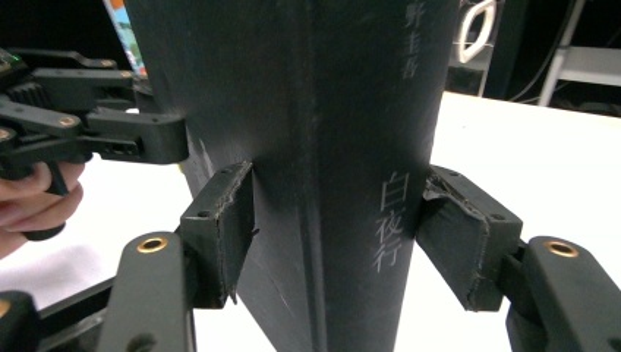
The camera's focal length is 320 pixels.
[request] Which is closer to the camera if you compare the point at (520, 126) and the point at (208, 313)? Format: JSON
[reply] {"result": "point at (208, 313)"}
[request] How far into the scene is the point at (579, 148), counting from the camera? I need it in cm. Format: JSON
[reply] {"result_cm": 30.6}
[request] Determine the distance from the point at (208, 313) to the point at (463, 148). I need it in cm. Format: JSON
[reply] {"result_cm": 28.0}
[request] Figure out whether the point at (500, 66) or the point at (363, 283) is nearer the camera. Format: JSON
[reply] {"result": "point at (363, 283)"}
